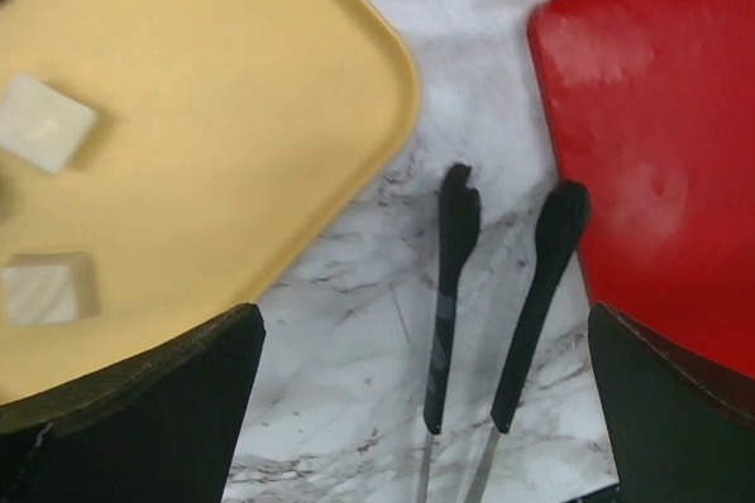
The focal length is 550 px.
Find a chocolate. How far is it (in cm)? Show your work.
Position in the image: (39, 121)
Edges: (19, 157), (56, 91)
Size in pixels = sqrt((56 - 19)^2 + (157 - 91)^2) = 76 px
Actual size: about 2.7 cm
Distance from the camera = focal length * actual size / size in pixels = 550 * 2.7 / 76 = 19.5 cm
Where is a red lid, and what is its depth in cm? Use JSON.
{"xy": [731, 151], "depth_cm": 30.0}
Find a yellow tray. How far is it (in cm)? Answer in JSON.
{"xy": [225, 75], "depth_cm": 22.0}
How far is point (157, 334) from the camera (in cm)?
23.1
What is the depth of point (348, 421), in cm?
26.7
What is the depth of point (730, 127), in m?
0.296
